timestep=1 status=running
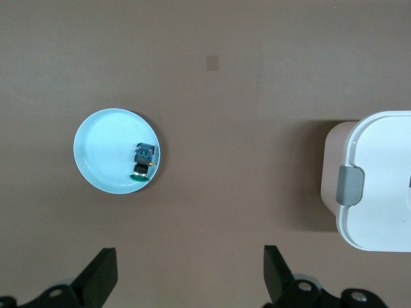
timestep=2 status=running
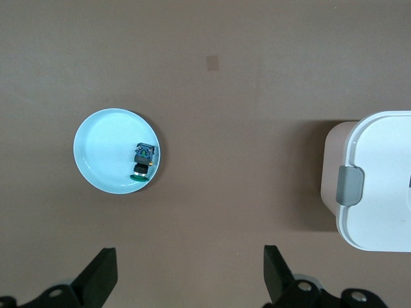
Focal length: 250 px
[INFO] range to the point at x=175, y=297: 61 centimetres.
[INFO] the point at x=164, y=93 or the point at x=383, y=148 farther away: The point at x=164, y=93.
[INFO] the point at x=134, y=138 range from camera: 54 centimetres.
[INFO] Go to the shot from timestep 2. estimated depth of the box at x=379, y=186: 39 centimetres.
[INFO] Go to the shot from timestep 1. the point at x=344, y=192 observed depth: 39 centimetres.
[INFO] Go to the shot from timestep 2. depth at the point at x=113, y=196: 56 centimetres.
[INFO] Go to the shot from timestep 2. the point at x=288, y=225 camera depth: 57 centimetres.
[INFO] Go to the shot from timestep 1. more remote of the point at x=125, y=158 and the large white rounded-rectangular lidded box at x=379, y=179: The point at x=125, y=158.
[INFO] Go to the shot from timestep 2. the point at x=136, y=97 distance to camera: 52 centimetres.
